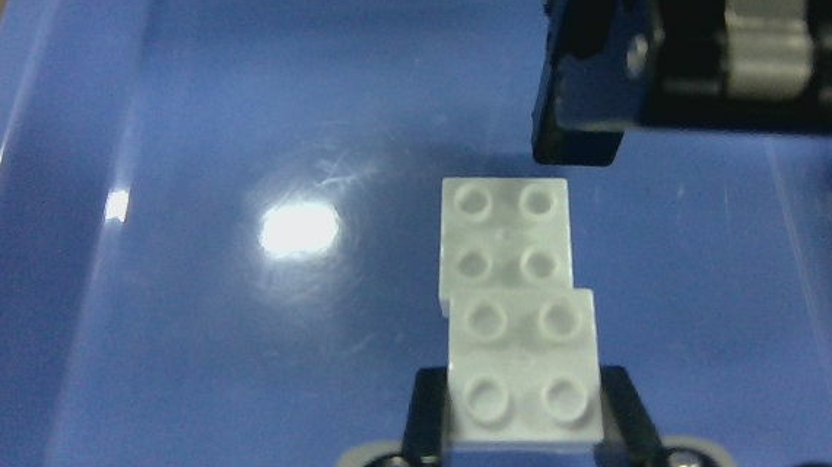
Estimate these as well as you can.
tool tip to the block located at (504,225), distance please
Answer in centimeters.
approx. 4.4 cm

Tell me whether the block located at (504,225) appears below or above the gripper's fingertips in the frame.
above

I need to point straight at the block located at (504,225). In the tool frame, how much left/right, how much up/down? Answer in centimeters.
left: 0.3 cm, up: 4.2 cm

